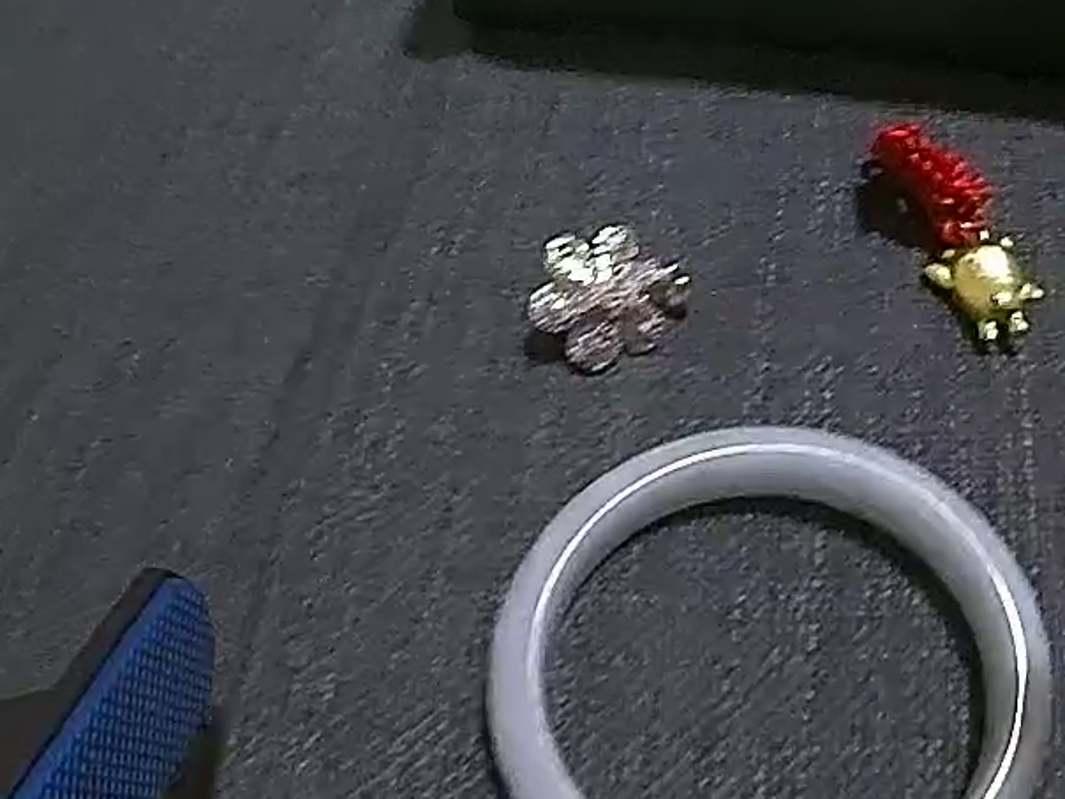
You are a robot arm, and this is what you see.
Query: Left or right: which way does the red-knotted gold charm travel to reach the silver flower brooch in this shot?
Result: Left.
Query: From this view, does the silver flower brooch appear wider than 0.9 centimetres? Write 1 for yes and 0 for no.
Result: 1
